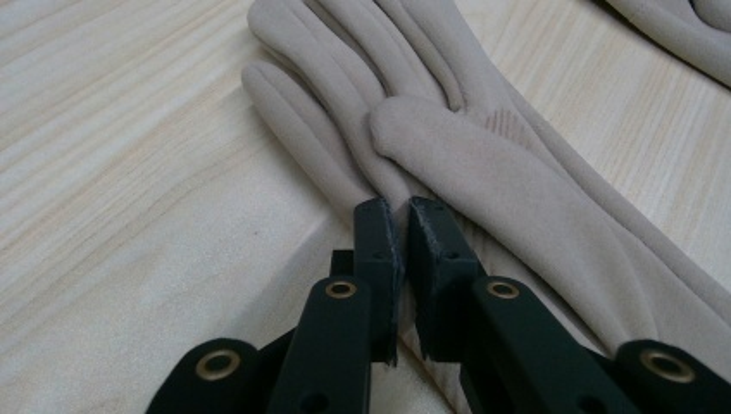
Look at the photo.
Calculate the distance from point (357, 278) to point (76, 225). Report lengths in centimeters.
9.0 centimeters

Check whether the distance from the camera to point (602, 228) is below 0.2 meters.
yes

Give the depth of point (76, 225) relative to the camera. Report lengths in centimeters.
10.8 centimeters

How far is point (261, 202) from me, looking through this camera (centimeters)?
11.7 centimeters

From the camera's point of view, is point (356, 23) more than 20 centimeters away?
no

